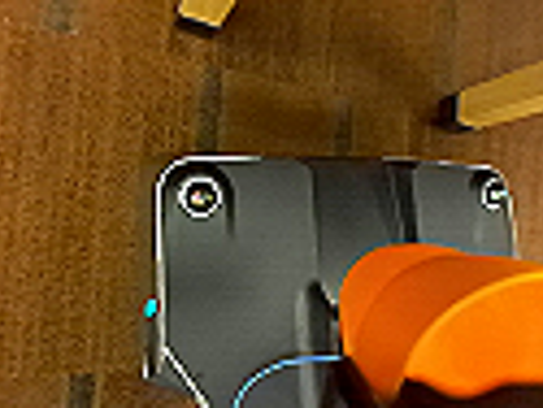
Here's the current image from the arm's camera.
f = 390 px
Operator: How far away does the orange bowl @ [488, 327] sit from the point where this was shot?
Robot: 16.9 centimeters
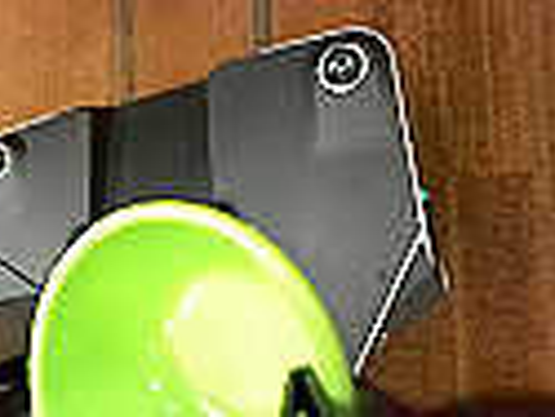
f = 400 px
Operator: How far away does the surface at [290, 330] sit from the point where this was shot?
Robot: 16.1 centimeters
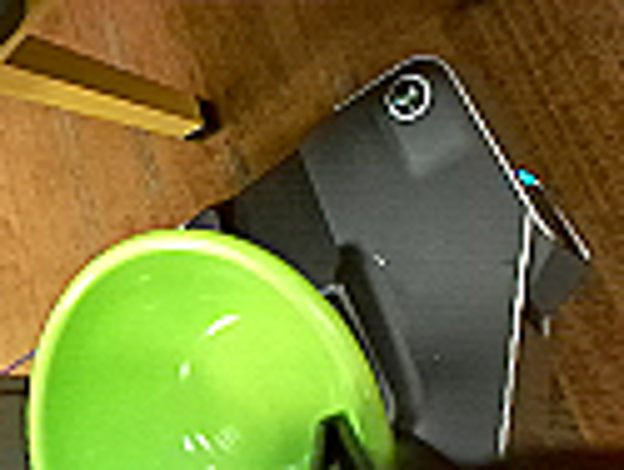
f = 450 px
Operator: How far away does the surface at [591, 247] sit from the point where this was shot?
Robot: 70.2 centimeters
